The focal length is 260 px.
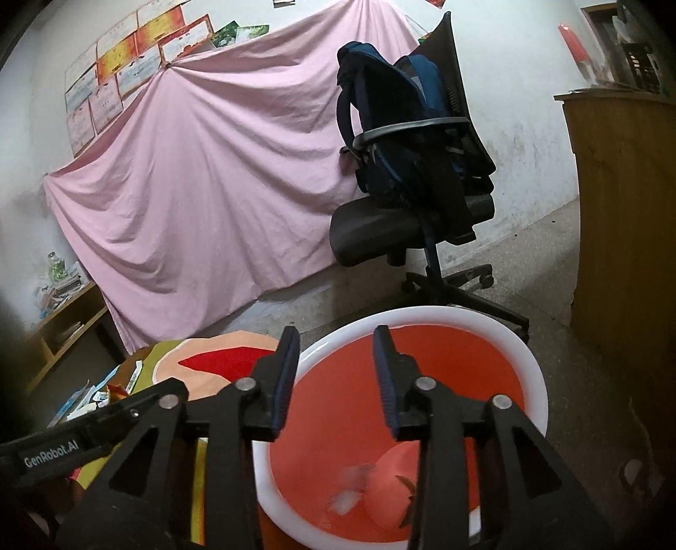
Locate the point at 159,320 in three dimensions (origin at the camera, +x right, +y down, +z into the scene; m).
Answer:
(-0.805, 0.235, 0.992)

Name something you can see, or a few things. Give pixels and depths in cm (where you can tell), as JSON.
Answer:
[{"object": "grey floor", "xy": [545, 270], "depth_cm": 86.8}, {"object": "wooden cabinet", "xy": [625, 220]}, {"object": "pink sheet", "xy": [203, 177], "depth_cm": 90.4}, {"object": "black office chair", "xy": [406, 228], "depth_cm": 52.1}, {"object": "dark backpack", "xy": [387, 94], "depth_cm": 46.4}]

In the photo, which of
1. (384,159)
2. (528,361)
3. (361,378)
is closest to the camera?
(528,361)

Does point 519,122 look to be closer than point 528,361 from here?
No

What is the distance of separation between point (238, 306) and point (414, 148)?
97.0 centimetres

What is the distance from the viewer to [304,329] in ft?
3.97

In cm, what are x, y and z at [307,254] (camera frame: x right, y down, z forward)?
(-10.5, -6.3, 105.5)

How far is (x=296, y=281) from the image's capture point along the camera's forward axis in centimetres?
108.1

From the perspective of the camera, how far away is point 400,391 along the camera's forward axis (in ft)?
0.25

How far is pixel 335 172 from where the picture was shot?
95.6 centimetres

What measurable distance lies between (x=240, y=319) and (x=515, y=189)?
159.1 centimetres

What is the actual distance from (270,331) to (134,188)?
91.9 centimetres

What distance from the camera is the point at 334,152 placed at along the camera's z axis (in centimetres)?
93.7

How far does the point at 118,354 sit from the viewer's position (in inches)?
42.45

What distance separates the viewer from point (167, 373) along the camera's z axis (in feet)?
0.90

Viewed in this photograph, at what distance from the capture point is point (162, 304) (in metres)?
1.00

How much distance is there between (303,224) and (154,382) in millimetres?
836

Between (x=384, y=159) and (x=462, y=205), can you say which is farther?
(x=384, y=159)
